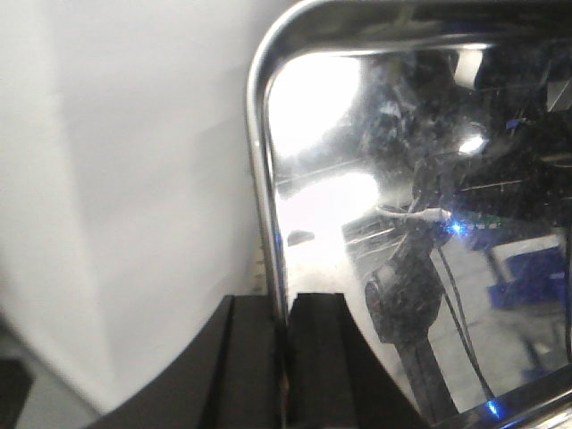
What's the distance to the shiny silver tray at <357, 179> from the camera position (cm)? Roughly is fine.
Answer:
~17cm.
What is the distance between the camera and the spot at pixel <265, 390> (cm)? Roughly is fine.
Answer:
~8cm.
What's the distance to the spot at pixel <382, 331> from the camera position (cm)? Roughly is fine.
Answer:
~18cm.
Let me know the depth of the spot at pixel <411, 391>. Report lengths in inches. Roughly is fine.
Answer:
~7in.
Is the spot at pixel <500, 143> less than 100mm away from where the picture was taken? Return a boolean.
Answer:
False
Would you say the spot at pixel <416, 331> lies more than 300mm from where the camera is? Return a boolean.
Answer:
False
